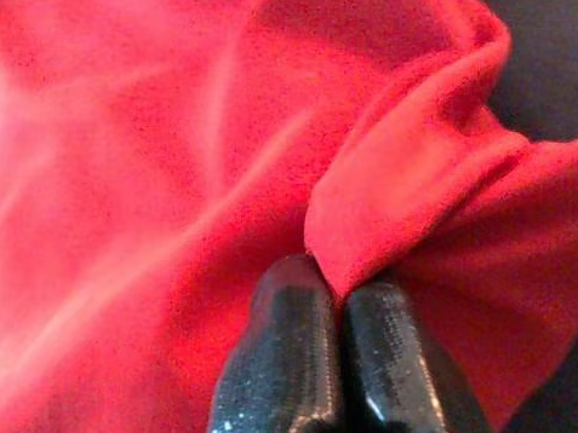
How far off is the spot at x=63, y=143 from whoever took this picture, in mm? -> Around 143 mm
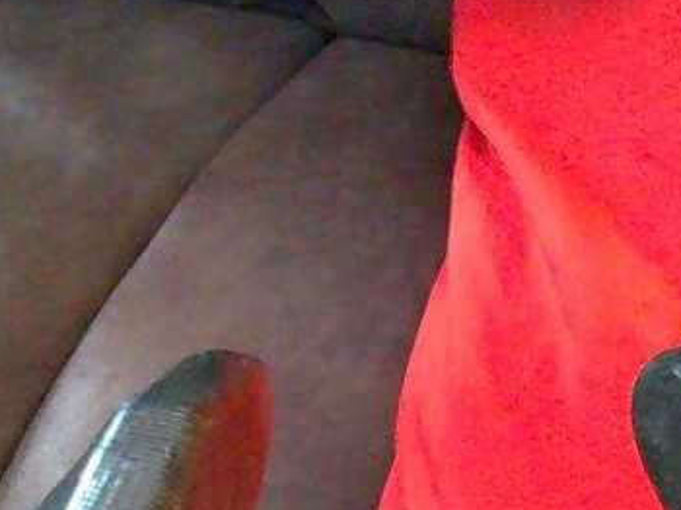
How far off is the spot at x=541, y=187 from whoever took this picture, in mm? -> Around 342 mm
